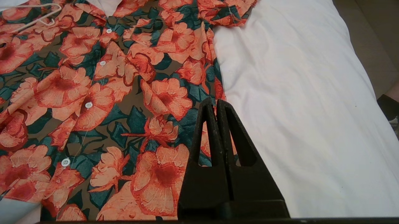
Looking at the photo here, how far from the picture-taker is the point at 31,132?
1.075 feet

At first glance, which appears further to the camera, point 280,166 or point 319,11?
point 319,11

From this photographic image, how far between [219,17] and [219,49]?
0.240 feet

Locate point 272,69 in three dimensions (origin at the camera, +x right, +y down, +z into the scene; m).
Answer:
(0.134, -0.082, 0.374)

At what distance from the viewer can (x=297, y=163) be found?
0.28m

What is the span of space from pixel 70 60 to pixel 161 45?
186 mm

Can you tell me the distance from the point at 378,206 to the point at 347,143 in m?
0.09

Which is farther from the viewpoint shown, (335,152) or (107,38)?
(107,38)

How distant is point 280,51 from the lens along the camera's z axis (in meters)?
0.40

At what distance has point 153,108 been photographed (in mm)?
333

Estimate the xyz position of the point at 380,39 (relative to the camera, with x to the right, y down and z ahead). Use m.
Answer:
(1.136, -0.471, 1.256)

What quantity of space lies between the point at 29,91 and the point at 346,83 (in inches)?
22.21

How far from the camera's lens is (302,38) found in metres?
0.42

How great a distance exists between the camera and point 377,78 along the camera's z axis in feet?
3.54

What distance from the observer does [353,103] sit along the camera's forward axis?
1.101ft

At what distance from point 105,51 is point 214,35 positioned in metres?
0.23

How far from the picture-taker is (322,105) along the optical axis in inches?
13.02

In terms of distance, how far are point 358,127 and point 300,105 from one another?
0.09 meters

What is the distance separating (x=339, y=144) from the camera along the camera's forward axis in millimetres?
296

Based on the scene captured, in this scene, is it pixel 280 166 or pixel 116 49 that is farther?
pixel 116 49

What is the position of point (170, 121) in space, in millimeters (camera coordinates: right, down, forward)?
(-47, 11, 312)
